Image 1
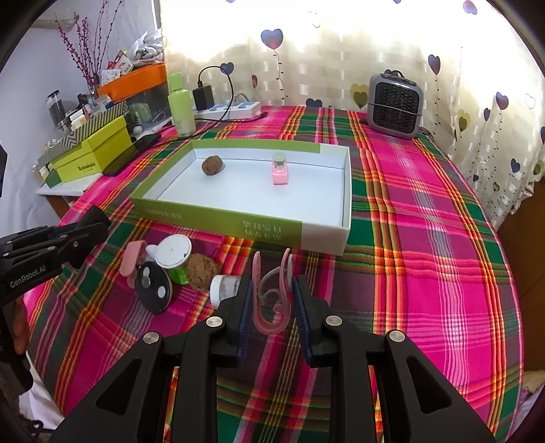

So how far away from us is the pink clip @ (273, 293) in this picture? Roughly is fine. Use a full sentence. The pink clip @ (273, 293) has a depth from the camera of 0.12 meters.
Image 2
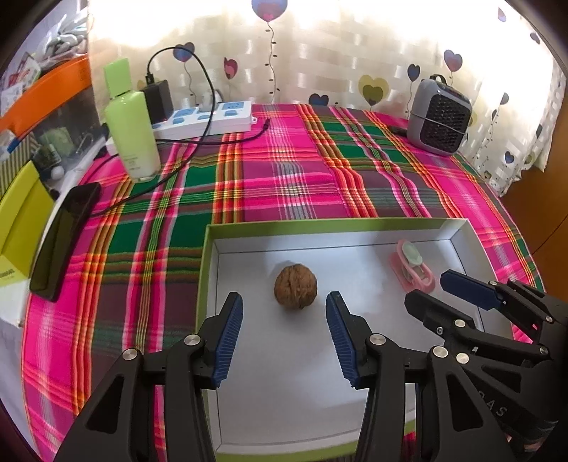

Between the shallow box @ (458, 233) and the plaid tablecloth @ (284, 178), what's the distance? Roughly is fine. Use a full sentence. The 3D distance between the shallow box @ (458, 233) and the plaid tablecloth @ (284, 178) comes to 0.20 meters.
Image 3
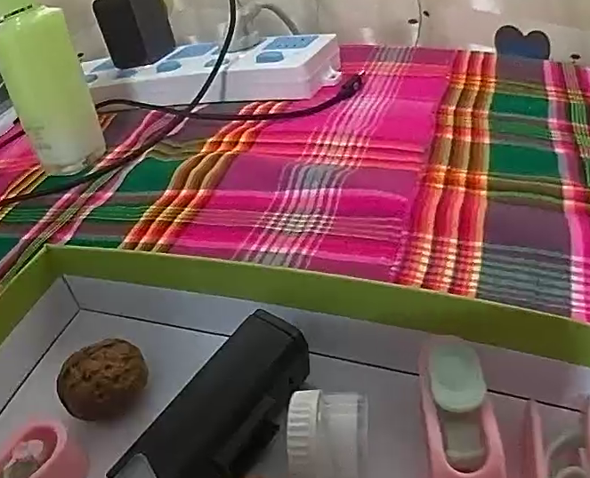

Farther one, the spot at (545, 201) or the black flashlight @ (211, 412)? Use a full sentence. Between the black flashlight @ (211, 412) and the spot at (545, 201), the one that lies farther from the camera is the spot at (545, 201).
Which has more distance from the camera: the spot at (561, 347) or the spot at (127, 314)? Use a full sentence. When the spot at (127, 314) and the spot at (561, 347) are compared by camera distance, the farther is the spot at (127, 314).
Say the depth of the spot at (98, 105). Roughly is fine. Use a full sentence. Relative to the camera, the spot at (98, 105) sits at a depth of 0.41 meters.
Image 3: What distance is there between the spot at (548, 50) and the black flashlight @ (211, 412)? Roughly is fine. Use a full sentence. The 3D distance between the spot at (548, 50) and the black flashlight @ (211, 412) comes to 0.41 meters.
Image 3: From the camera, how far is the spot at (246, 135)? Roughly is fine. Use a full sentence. From the look of it, the spot at (246, 135) is 0.32 meters from the camera.
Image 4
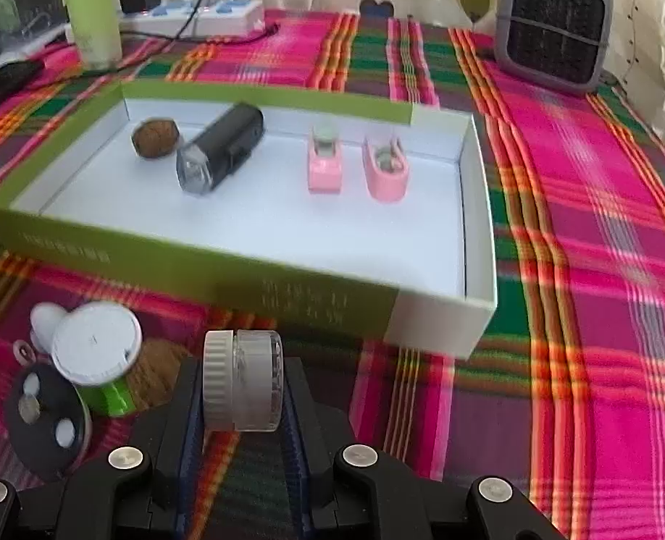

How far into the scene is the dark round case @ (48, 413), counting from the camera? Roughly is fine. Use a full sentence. From the viewpoint of this photo, the dark round case @ (48, 413) is 0.13 meters away.
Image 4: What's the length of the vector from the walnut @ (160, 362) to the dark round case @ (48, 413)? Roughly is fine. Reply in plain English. Straight-line distance, the walnut @ (160, 362) to the dark round case @ (48, 413): 0.05 meters.
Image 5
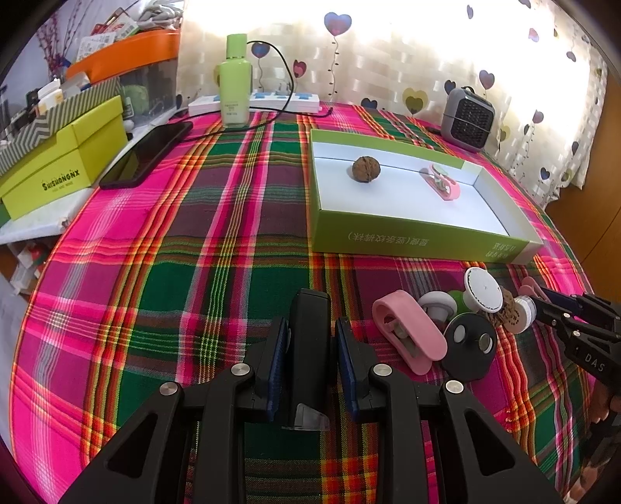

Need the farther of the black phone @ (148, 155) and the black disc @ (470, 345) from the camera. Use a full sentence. Checking the black phone @ (148, 155) against the black disc @ (470, 345), the farther from the camera turns out to be the black phone.
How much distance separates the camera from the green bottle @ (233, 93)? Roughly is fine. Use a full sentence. The green bottle @ (233, 93) is at a depth of 0.27 meters.
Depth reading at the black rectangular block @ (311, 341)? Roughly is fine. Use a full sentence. From the lens, the black rectangular block @ (311, 341) is about 0.10 meters away.
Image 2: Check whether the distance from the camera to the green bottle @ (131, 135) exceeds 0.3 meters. no
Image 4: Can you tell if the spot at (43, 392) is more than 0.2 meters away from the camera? no
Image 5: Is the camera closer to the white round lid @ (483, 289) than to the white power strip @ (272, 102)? yes
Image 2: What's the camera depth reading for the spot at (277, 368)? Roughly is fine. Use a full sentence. In camera coordinates, the spot at (277, 368) has a depth of 0.12 meters.
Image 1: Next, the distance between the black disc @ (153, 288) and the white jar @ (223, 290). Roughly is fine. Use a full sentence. The 3D distance between the black disc @ (153, 288) and the white jar @ (223, 290) comes to 0.07 meters.
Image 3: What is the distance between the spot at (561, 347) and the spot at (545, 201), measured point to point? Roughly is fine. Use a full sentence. Taking depth into account, the spot at (561, 347) and the spot at (545, 201) are 0.12 meters apart.
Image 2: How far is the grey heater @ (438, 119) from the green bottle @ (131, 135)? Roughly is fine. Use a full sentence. The real-world distance between the grey heater @ (438, 119) and the green bottle @ (131, 135) is approximately 0.43 meters.
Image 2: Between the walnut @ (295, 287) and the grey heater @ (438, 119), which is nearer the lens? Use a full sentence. Of the grey heater @ (438, 119) and the walnut @ (295, 287), the one in front from the camera's view is the walnut.
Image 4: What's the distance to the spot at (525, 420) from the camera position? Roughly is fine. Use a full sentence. The image puts the spot at (525, 420) at a depth of 0.16 meters.
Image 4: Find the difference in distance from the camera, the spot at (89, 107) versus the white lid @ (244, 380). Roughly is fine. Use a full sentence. From the camera, the spot at (89, 107) is more distant than the white lid @ (244, 380) by 0.14 meters.
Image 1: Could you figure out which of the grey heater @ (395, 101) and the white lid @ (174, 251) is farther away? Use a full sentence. Between the grey heater @ (395, 101) and the white lid @ (174, 251), the greater distance from the camera belongs to the grey heater.
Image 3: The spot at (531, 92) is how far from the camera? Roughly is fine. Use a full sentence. The depth of the spot at (531, 92) is 0.34 meters.
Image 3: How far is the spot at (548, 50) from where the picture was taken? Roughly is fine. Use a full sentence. The image puts the spot at (548, 50) at a depth of 0.40 meters.
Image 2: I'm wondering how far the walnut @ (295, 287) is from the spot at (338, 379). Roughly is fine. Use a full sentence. The spot at (338, 379) and the walnut @ (295, 287) are 0.07 meters apart.
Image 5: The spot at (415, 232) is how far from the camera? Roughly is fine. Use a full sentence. In camera coordinates, the spot at (415, 232) has a depth of 0.15 meters.
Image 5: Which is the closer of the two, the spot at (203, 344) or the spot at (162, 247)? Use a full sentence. Between the spot at (203, 344) and the spot at (162, 247), the one that comes first in depth is the spot at (203, 344).
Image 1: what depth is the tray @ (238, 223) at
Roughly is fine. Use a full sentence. The tray @ (238, 223) is at a depth of 0.18 meters.
